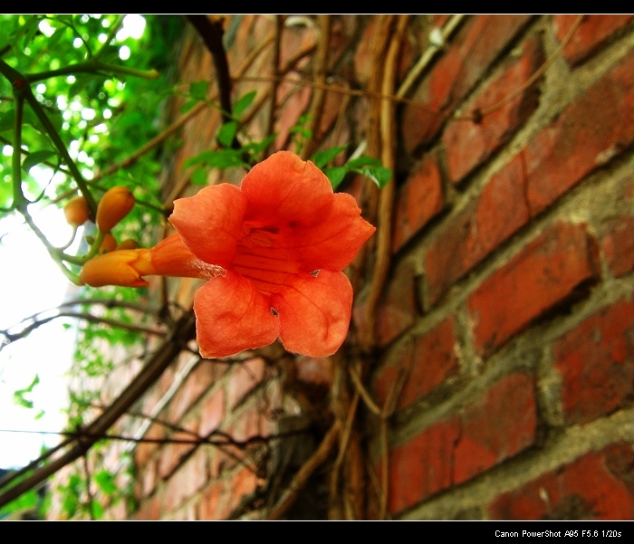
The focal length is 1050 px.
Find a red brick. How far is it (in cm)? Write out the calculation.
Position in the image: (464, 443)
Edges: (389, 492), (533, 396)
Size in the image = sqrt((533 - 389)**2 + (492 - 396)**2) = 173 px
True size ~ 15.0 cm
Distance = focal length * true size / size in the image = 1050 * 15.0 / 173 = 91.0 cm
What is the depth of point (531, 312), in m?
0.874
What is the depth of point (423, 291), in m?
1.032
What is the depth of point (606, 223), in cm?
82.2
